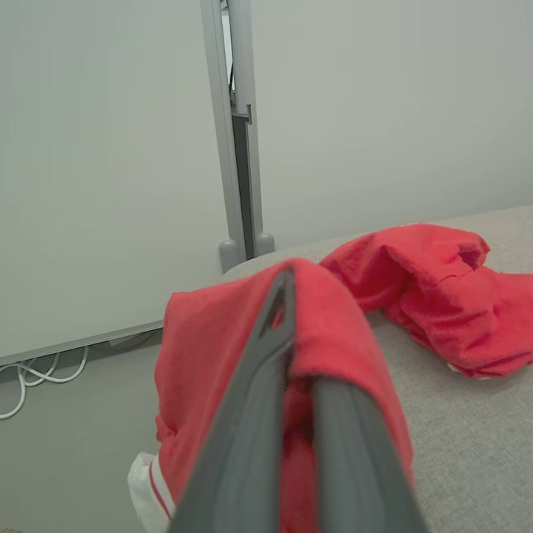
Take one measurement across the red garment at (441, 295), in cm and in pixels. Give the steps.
Actual size: about 9.8 cm
Opposite edges: (421, 343), (469, 232)
Size in the image = sqrt((469 - 421)^2 + (343 - 232)^2) = 121 px
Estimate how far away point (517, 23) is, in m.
0.760
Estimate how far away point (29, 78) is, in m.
0.523
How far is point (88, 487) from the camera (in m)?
0.558
